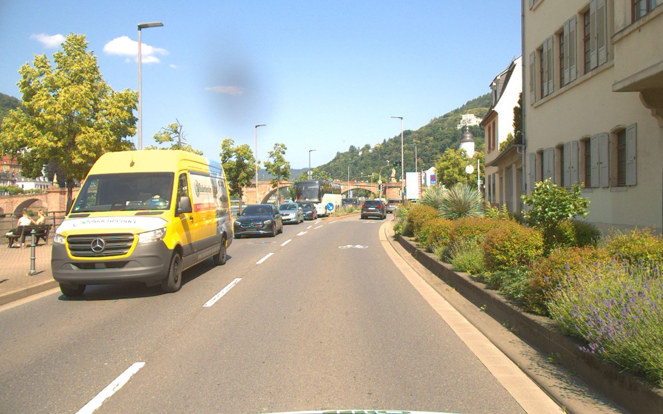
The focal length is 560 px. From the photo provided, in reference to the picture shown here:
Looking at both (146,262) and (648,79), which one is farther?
(648,79)

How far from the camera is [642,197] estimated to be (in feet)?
44.9

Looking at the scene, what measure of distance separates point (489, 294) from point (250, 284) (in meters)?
4.81

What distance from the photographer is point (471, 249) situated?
31.5 feet

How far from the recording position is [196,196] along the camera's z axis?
11553mm

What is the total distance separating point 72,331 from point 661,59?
11.3 meters

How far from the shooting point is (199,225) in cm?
1159

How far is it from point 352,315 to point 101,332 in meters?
3.21

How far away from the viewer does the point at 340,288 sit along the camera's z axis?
9.94m

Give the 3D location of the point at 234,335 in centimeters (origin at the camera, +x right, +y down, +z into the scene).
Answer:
(-123, 150, 665)

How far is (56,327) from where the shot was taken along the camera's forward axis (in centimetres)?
737

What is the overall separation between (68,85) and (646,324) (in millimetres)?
22630

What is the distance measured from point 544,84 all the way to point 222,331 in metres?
17.5

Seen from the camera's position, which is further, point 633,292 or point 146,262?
point 146,262

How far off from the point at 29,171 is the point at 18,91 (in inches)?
129

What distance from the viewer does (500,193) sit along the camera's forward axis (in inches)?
1430

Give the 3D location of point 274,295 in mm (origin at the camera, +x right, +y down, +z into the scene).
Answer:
(-1042, 1462, 9346)

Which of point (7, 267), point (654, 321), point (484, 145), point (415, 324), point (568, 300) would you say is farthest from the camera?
point (484, 145)

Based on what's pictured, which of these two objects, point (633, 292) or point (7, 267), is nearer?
point (633, 292)

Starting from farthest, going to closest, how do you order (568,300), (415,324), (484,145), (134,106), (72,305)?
(484,145)
(134,106)
(72,305)
(415,324)
(568,300)

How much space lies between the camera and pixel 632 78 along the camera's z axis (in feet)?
39.3

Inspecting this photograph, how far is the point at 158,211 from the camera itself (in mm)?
9987

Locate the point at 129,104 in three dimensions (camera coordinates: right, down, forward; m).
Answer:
(-8.37, -3.83, 22.51)
